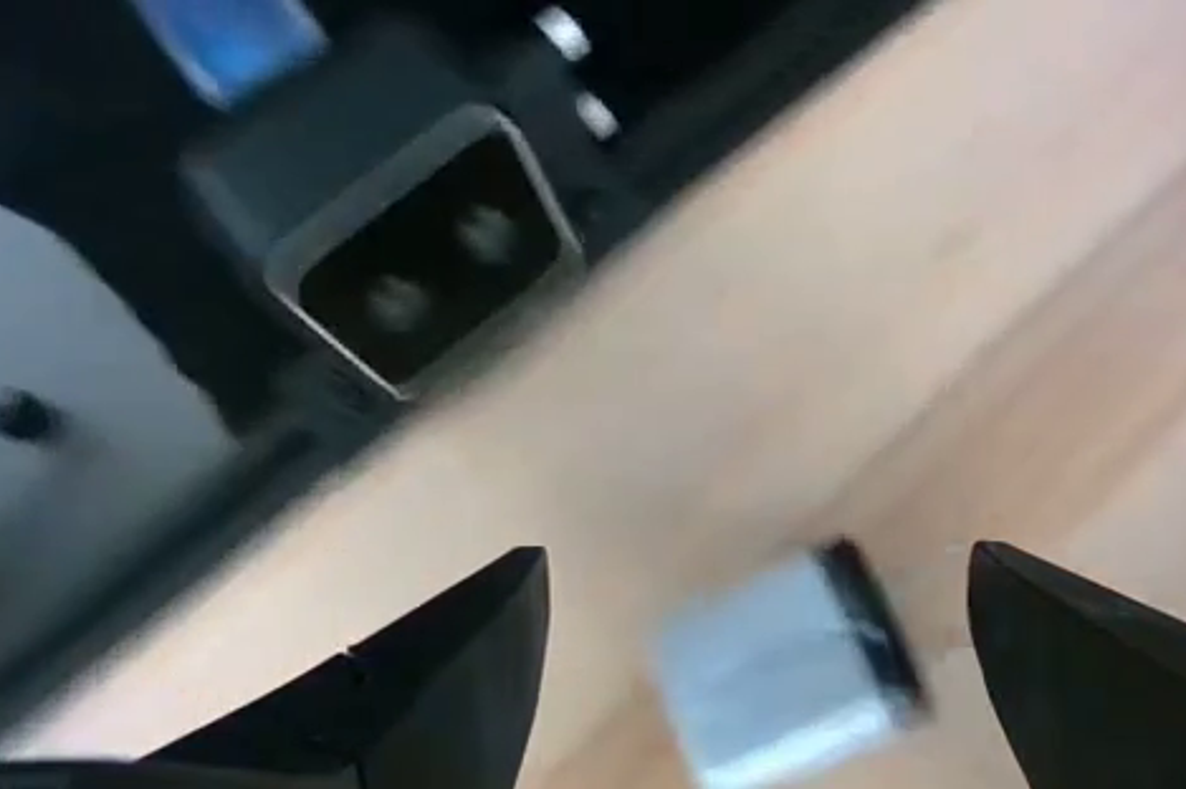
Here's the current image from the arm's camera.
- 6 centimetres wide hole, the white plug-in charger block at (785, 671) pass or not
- yes
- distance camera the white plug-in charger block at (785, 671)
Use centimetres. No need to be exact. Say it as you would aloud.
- twelve centimetres
